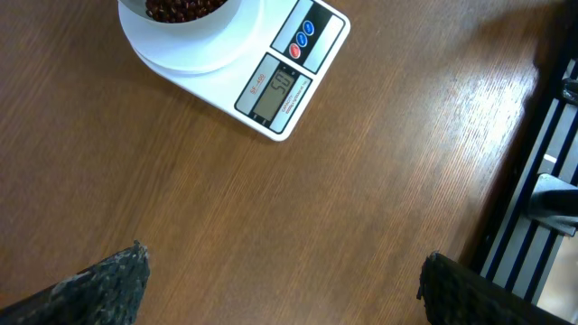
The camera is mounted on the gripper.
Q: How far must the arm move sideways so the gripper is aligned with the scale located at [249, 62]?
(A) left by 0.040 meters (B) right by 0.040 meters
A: A
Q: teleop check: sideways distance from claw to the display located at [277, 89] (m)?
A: Left by 0.012 meters.
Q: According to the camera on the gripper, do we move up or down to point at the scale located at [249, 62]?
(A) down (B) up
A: B
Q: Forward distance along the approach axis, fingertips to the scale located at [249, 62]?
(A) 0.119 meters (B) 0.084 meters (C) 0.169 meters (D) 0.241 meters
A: D
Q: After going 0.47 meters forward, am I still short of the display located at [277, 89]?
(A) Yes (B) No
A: B
